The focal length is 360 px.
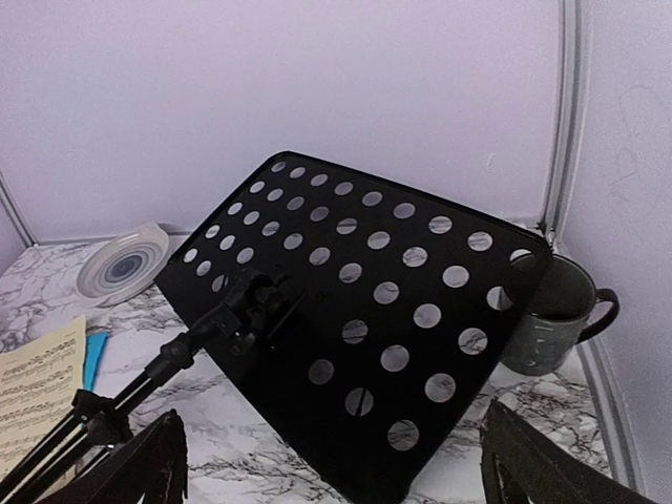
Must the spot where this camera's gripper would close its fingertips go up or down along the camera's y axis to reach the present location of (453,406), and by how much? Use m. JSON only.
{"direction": "down", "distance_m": 0.057}

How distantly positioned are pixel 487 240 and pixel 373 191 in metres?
0.14

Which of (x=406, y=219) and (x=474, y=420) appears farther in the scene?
(x=406, y=219)

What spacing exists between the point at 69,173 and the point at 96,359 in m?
0.44

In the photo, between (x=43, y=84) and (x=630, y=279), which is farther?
(x=43, y=84)

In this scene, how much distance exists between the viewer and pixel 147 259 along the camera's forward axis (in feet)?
1.80

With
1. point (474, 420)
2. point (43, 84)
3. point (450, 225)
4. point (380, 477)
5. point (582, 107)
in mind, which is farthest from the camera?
point (43, 84)

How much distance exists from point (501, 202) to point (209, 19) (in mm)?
503

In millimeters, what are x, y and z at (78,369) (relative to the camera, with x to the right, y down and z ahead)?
(-327, 157, 380)

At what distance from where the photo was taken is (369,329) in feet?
0.94

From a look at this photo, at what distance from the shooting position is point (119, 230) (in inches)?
26.81

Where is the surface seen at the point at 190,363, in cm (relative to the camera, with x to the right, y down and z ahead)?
(-10.5, 8.8, 25.7)

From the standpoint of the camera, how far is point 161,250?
55.9cm

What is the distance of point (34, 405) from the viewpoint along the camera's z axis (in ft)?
1.11

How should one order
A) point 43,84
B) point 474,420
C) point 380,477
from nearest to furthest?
point 380,477
point 474,420
point 43,84

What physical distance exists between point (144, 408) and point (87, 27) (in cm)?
57.6

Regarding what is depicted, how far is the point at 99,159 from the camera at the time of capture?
579 mm

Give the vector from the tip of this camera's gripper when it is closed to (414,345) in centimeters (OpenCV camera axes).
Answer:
(6.5, 2.1, 17.0)

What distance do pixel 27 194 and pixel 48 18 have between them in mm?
448

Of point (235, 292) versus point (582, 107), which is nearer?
point (235, 292)

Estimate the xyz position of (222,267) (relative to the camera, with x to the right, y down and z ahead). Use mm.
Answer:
(-122, 21, 408)

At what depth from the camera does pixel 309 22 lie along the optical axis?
0.40m

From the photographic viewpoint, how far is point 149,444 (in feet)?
0.24

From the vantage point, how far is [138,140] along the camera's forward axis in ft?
1.79

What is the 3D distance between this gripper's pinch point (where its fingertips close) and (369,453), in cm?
16.2

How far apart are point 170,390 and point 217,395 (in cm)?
6.0

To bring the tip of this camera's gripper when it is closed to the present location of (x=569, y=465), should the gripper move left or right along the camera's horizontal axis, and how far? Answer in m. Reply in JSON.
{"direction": "right", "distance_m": 0.051}
